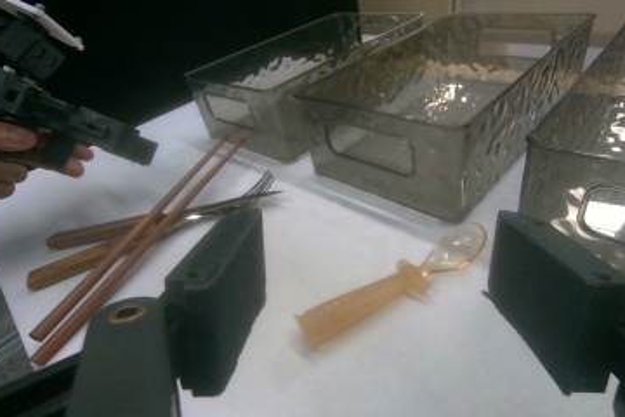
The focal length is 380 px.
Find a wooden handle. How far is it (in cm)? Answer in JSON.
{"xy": [339, 313], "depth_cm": 20.7}
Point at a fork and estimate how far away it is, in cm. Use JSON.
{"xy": [82, 261], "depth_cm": 28.9}
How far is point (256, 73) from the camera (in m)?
0.483
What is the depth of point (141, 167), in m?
0.421
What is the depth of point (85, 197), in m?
0.387
